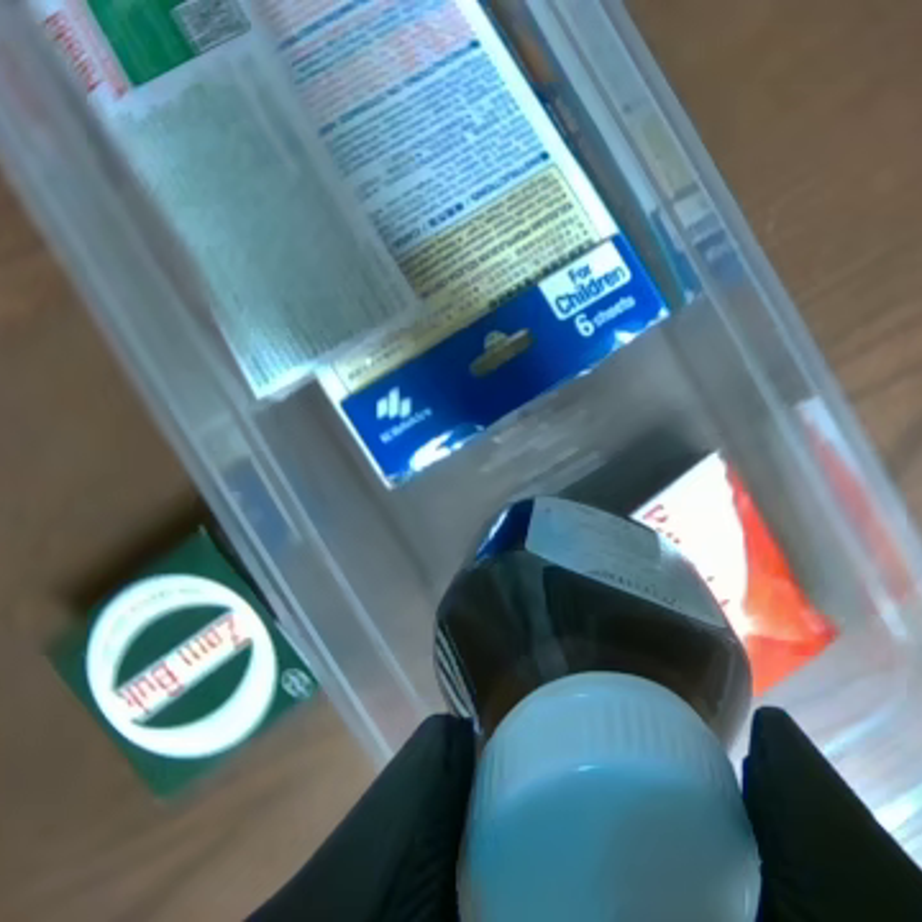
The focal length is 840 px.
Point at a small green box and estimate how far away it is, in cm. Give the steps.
Pixel: (183, 669)
Endpoints: (102, 726), (262, 606)
Span in pixels = √((262 - 102)² + (726 - 606)²) = 200 px
True span ≈ 6.3 cm
Depth = focal length × true span / span in pixels = 840 × 6.3 / 200 = 26.5 cm
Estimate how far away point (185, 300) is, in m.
0.23
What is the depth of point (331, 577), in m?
0.28
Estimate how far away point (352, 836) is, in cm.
6.6
